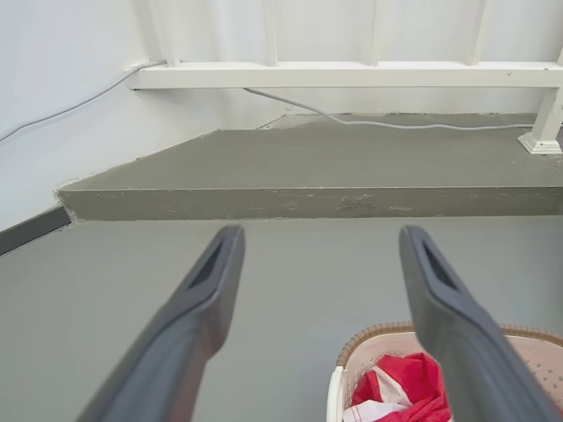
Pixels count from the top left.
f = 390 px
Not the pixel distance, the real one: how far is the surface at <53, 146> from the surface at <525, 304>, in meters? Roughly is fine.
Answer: 0.86
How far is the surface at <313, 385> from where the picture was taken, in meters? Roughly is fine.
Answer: 0.52
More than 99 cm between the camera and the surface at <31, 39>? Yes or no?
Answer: no
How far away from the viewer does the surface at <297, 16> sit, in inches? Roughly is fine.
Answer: 35
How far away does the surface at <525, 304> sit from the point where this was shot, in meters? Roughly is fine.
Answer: 0.60
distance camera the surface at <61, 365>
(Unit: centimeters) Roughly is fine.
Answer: 57
